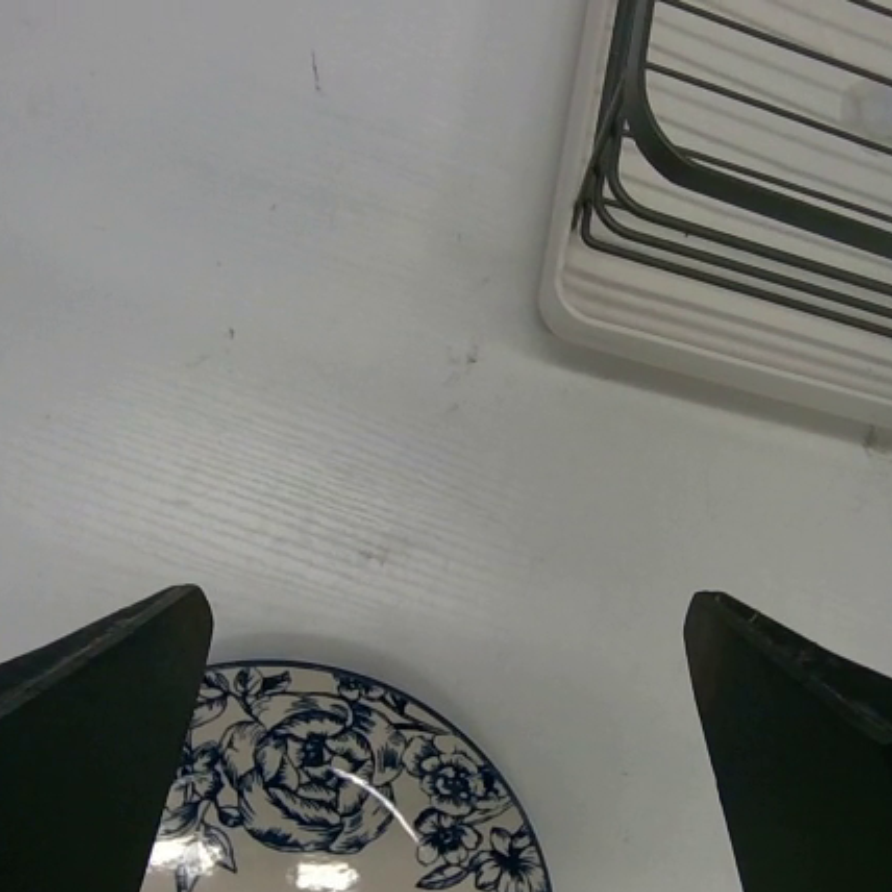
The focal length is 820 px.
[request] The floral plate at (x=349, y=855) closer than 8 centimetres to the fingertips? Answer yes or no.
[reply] No.
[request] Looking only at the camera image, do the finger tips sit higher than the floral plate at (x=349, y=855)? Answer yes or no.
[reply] Yes.
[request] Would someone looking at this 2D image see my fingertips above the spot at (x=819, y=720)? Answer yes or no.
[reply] Yes.
